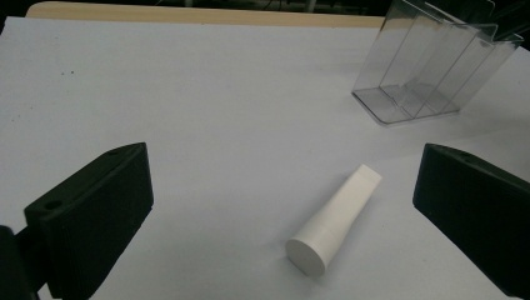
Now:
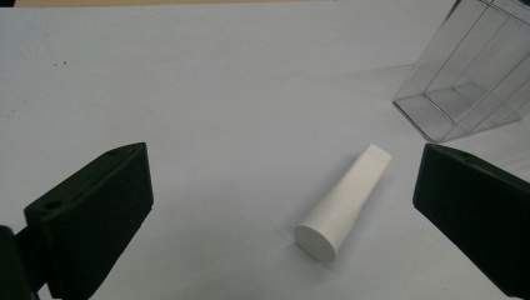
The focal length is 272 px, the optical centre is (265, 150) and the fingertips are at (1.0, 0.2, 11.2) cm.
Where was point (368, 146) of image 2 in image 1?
[359, 166]
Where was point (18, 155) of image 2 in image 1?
[20, 159]
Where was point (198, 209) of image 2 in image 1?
[193, 219]
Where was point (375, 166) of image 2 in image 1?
[365, 186]
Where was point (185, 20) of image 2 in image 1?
[189, 38]
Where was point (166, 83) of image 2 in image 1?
[168, 95]
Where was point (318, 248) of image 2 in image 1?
[308, 262]
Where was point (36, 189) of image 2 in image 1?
[37, 192]
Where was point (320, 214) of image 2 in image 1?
[311, 229]
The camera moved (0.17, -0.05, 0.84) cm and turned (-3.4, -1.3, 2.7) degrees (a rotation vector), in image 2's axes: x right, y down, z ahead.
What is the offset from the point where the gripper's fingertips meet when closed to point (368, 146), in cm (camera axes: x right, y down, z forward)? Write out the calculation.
In image 1: (359, 166)
Lens distortion: small
Corrected for the turn = (359, 166) rotated by (3.4, 1.3, -2.7) degrees = (366, 145)
Disparity in x = 366 - 368 = -2 px, too small to triangulate
Depth by eye ≈ 19.4 cm
Right of the camera = (x - centre x) * depth / focal length = (368 - 265) * 19.4 / 272 = 7.3 cm
Down from the camera = (y - centre y) * depth / focal length = (146 - 150) * 19.4 / 272 = -0.3 cm
Offset = (right, down, depth) - fingertips = (7.3, -0.3, 19.4) - (1.0, 0.2, 11.2) = (6.3, -0.5, 8.2) cm
Between the fingers? no
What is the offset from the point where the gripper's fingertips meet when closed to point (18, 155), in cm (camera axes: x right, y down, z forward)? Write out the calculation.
In image 1: (20, 159)
Lens distortion: small
Corrected for the turn = (20, 159) rotated by (3.4, 1.3, -2.7) degrees = (32, 154)
Disparity in x = 32 - 18 = 14 px
Pixels from centre = 32 - 265 = -233 px
Depth = (focal length * move right - pixels from centre * move ahead) / disparity = (272 * 0.17 - (-233) * 0.84) / 14 = (46.24 - (-195.72)) / 14 = 241.96 / 14 = 17.3 cm
Right of the camera ≈ -15.9 cm
Down from the camera ≈ 0.3 cm
Offset = (right, down, depth) - fingertips = (-15.9, 0.3, 17.3) - (1.0, 0.2, 11.2) = (-16.9, 0.1, 6.1) cm
Between the fingers? no
